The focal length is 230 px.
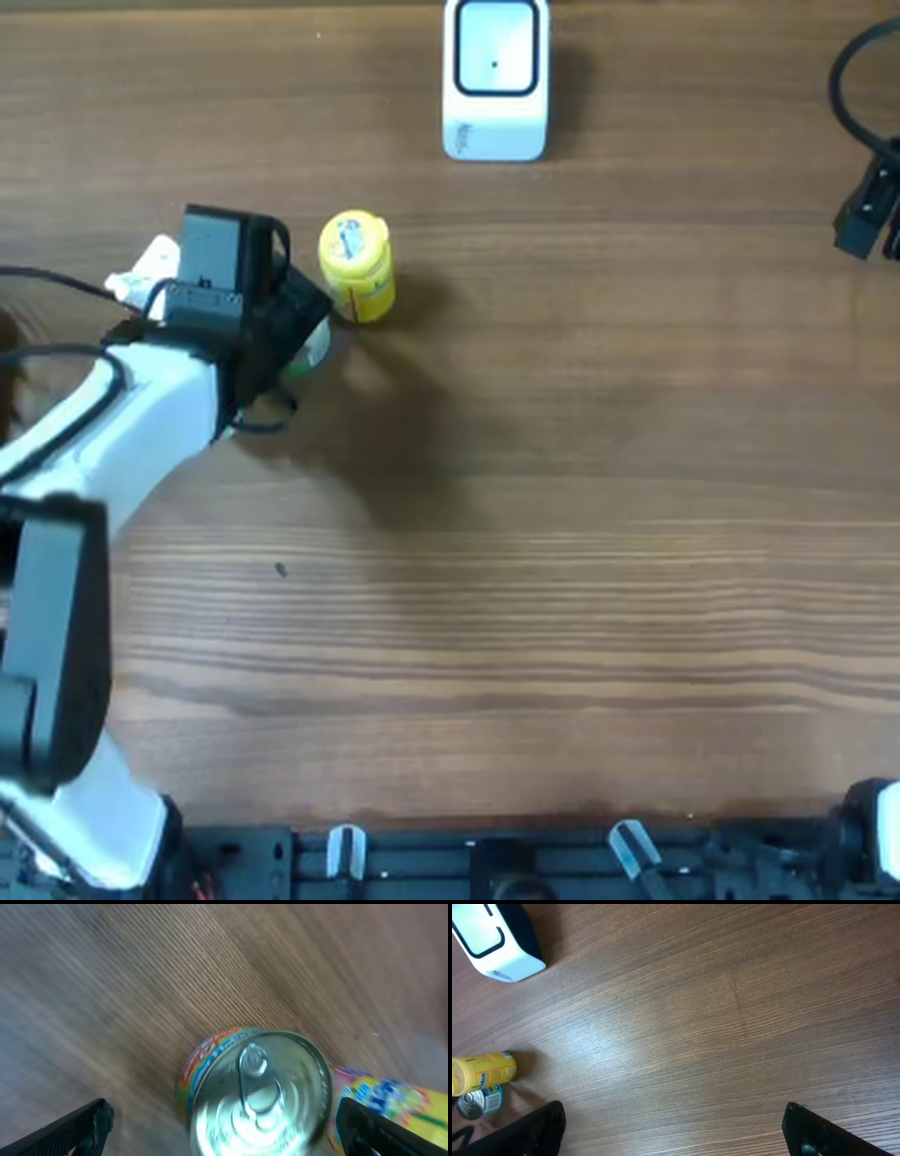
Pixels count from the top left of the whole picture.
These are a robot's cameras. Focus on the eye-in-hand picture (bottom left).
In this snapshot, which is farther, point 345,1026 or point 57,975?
point 345,1026

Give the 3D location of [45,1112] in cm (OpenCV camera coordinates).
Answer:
(-7.9, 3.6, 9.9)

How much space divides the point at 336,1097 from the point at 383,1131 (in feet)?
0.20

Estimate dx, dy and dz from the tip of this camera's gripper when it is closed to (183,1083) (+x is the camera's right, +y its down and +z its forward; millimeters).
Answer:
(-19, -8, 16)

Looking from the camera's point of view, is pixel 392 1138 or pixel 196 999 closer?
pixel 392 1138

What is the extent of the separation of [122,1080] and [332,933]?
6.22 inches

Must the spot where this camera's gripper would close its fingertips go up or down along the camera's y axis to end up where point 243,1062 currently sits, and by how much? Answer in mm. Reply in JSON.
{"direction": "up", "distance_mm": 20}

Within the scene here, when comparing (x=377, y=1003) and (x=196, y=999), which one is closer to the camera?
(x=196, y=999)

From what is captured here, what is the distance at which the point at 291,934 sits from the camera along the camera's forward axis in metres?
0.14

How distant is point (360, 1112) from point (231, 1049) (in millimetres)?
52

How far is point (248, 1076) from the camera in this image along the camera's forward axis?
0.328ft

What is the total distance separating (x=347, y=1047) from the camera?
0.547 feet

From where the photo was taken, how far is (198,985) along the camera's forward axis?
0.397 feet

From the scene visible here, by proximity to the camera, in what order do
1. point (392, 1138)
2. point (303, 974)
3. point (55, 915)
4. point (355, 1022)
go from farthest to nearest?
point (355, 1022) > point (303, 974) > point (55, 915) > point (392, 1138)

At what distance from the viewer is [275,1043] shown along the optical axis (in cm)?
10.2

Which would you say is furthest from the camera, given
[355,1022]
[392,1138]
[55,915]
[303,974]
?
[355,1022]

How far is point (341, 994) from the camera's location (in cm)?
16.0

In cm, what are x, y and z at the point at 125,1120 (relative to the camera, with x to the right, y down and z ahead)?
(-5.0, 4.5, 11.2)

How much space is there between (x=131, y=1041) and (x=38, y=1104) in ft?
0.15

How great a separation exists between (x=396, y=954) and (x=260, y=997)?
12.9 centimetres

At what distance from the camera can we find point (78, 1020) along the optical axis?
101mm

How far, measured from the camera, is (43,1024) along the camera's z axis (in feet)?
0.32

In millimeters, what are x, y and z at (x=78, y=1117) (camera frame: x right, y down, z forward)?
(-49, 29, 76)

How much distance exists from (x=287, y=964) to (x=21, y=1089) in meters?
0.15

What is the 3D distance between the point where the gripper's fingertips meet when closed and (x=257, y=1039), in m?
0.03

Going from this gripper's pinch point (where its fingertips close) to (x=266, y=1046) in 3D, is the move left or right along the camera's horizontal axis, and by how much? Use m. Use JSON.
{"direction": "right", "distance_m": 0.020}

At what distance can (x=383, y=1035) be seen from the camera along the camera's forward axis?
181 mm
